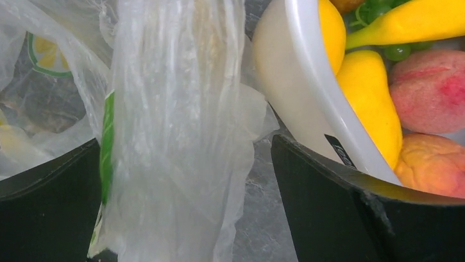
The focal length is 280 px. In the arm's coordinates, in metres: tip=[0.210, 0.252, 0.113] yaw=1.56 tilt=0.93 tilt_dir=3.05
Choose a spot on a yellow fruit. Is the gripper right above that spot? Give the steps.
Yellow fruit: pixel (362, 76)
Going straight down, the gripper lands at: (191, 140)
Error right in the image ≈ 0.138 m
Error up in the image ≈ 0.044 m
Image right, in the arm's axes = (cos(yaw), sin(yaw)) = (cos(1.56), sin(1.56)) = (0.011, 1.000)
Image up, in the arm's axes = (-sin(yaw), cos(yaw)) = (-1.000, 0.011)
Move = error right · image right + error up · image up = 0.138 · (0.011, 1.000) + 0.044 · (-1.000, 0.011) = (-0.042, 0.138) m
New position = tip + move = (0.210, 0.252) + (-0.042, 0.138) = (0.168, 0.390) m
Length of the move = √((-0.042)² + 0.138²) = 0.144 m
Lined up (within 0.02 m)? 0.144 ≥ 0.02, so no
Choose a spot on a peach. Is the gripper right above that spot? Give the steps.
Peach: pixel (428, 77)
Going straight down, the gripper lands at: (191, 140)
Error right in the image ≈ 0.191 m
Error up in the image ≈ 0.044 m
Image right, in the arm's axes = (cos(yaw), sin(yaw)) = (cos(1.56), sin(1.56)) = (0.011, 1.000)
Image up, in the arm's axes = (-sin(yaw), cos(yaw)) = (-1.000, 0.011)
Move = error right · image right + error up · image up = 0.191 · (0.011, 1.000) + 0.044 · (-1.000, 0.011) = (-0.042, 0.191) m
New position = tip + move = (0.210, 0.252) + (-0.042, 0.191) = (0.168, 0.443) m
Length of the move = √((-0.042)² + 0.191²) = 0.196 m
Lined up (within 0.02 m)? 0.196 ≥ 0.02, so no
